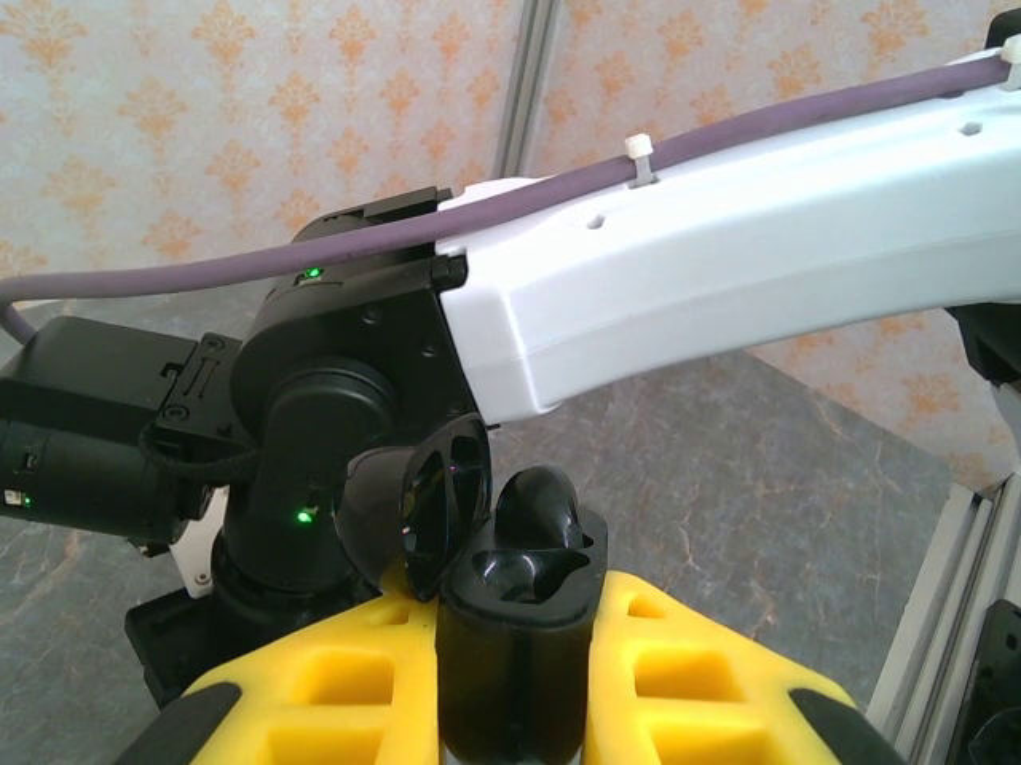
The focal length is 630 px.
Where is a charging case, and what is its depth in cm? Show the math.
Location: (517, 614)
Opposite edges: (439, 607), (592, 628)
Apparent size = sqrt((592 - 439)^2 + (628 - 607)^2) = 154 px
Real size: about 1.8 cm
Depth = focal length * real size / apparent size = 630 * 1.8 / 154 = 7.4 cm
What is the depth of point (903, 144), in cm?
15.4
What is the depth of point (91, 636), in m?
0.35
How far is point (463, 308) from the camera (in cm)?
15.5
